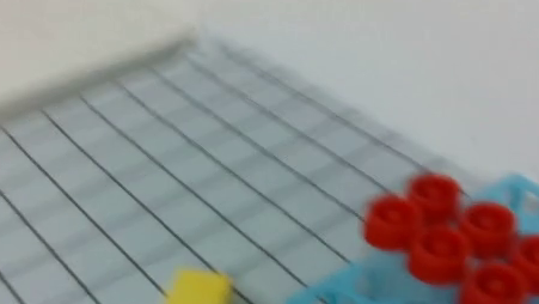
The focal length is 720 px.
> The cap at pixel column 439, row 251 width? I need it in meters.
about 0.03 m
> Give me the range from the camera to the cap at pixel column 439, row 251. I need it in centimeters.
about 35 cm
